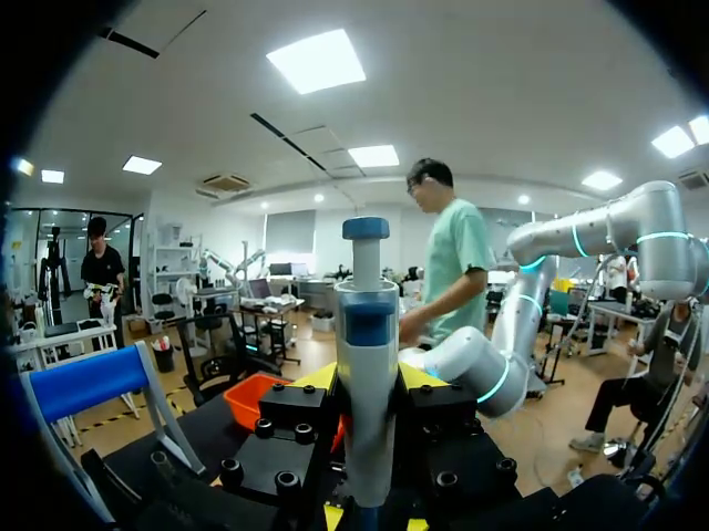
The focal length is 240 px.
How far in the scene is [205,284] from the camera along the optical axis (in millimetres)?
4006

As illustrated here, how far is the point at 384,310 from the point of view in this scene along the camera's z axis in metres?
0.086

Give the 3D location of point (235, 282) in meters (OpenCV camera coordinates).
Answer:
(-1.604, 0.068, 2.583)

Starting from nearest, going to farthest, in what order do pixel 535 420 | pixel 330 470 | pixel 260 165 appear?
pixel 330 470 → pixel 535 420 → pixel 260 165

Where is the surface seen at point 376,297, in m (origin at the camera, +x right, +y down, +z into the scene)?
(0.004, 0.007, 0.087)

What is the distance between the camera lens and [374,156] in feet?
9.341

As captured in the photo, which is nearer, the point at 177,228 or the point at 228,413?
the point at 228,413

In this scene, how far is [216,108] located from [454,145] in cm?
269.1

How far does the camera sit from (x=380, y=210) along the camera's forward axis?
505.6 cm

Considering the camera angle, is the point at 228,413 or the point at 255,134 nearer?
the point at 228,413

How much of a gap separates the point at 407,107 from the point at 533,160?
77.20 inches

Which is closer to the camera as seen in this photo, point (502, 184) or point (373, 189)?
point (502, 184)

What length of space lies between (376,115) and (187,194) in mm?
4155

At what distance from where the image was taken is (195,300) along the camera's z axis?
250.0 cm

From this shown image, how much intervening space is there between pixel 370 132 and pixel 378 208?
9.156ft

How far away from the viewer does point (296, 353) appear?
2.814 metres

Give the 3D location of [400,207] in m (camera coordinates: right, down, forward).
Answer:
(0.766, -1.546, 5.020)

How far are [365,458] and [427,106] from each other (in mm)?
2424

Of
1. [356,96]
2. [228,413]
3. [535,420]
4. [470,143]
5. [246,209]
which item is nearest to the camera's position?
[228,413]

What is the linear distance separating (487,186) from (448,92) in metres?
2.376

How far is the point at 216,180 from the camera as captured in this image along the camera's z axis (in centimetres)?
320.9

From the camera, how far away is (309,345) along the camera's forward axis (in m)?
3.109

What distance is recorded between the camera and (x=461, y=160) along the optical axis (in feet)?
9.246
